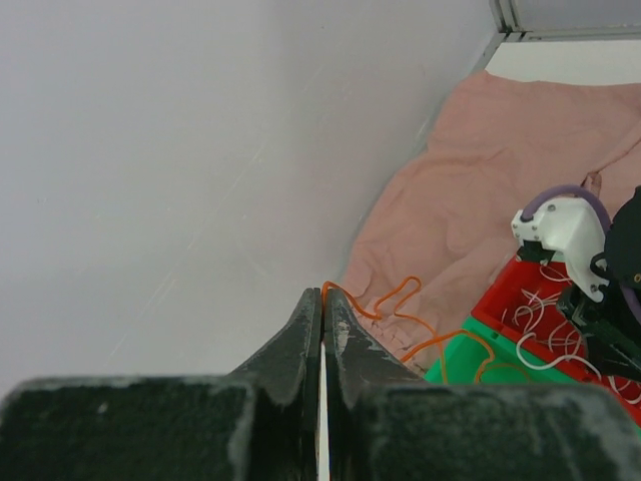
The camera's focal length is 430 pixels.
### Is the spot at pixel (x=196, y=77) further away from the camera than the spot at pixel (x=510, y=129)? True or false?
False

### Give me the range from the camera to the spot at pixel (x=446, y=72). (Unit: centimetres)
~74.0 cm

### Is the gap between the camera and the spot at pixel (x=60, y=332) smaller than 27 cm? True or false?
False

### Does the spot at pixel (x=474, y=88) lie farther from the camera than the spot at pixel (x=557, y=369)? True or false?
True

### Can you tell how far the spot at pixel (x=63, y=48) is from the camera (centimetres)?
~39.5 cm

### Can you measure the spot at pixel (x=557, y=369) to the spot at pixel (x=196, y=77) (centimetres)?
~47.0 cm

